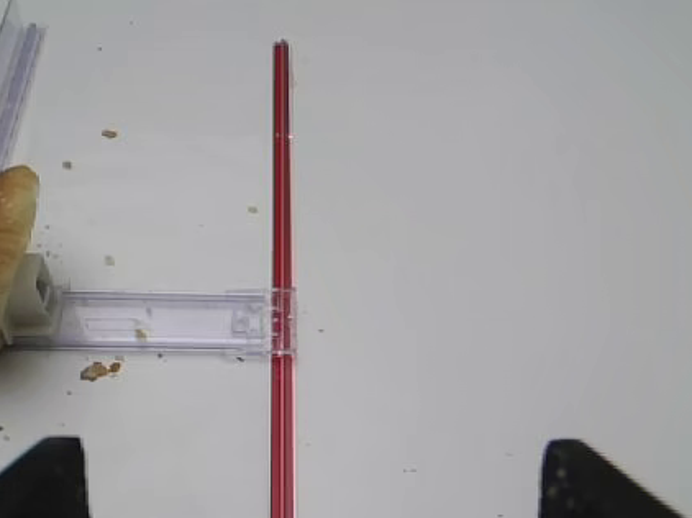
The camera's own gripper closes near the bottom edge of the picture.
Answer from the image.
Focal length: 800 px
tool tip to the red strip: 246 mm
